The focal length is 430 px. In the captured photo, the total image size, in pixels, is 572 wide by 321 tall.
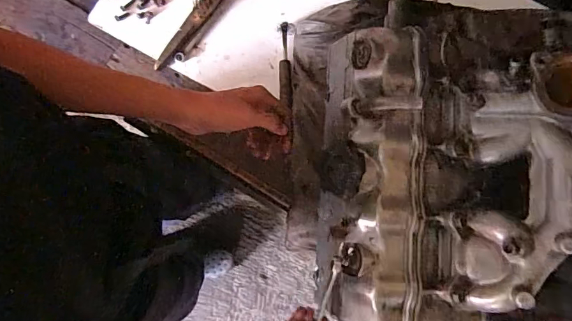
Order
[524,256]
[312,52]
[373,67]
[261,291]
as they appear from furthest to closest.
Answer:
[261,291], [312,52], [373,67], [524,256]

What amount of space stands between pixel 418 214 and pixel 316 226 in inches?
10.43

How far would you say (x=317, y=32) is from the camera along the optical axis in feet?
2.26

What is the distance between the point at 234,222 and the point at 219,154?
682mm

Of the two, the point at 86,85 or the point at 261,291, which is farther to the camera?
the point at 261,291

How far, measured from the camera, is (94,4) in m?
0.74

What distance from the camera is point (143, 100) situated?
457 mm

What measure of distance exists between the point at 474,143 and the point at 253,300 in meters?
1.02

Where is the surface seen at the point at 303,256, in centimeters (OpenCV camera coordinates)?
(5.0, 28.6, 133.2)

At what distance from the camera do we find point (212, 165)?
0.75m

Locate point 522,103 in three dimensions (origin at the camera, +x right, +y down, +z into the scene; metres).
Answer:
(0.226, -0.055, 0.418)

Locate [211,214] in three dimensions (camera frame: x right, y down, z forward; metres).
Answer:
(-0.238, 0.168, 1.385)

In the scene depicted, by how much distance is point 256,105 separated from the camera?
0.49m

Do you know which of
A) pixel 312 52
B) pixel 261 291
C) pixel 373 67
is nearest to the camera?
pixel 373 67

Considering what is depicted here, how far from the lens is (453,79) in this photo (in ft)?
1.48

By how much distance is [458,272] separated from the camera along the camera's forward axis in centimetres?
44.5

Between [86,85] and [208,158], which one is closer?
[86,85]

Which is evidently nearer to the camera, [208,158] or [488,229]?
[488,229]

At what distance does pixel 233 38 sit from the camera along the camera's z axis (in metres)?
0.74

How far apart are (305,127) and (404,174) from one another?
284mm

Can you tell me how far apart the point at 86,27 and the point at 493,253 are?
0.71m

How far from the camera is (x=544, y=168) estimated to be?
42.2 centimetres

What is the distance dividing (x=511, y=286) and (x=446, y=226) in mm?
75
